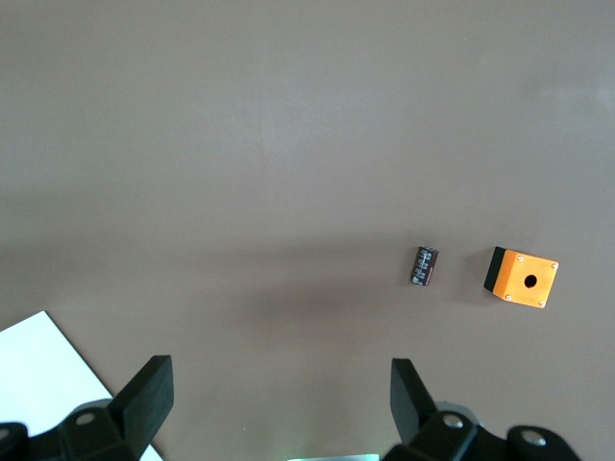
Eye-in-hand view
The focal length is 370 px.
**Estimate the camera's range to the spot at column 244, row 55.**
0.569 meters.

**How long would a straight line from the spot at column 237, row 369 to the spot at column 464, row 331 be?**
0.405 meters.

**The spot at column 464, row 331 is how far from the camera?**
0.654 meters.

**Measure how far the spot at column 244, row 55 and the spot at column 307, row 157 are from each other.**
0.183 meters.

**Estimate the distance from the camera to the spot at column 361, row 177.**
0.605 meters.

